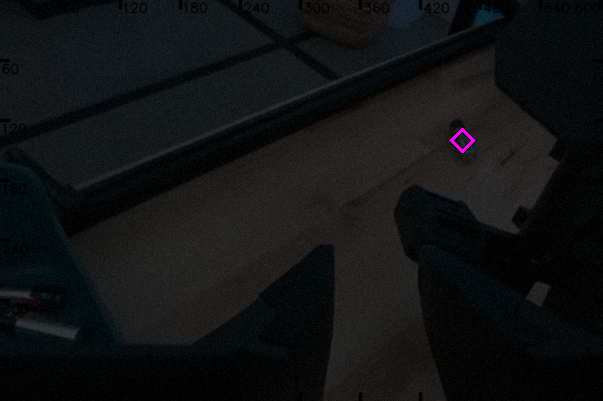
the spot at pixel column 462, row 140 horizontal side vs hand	Right.
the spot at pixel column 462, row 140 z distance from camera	40 cm.
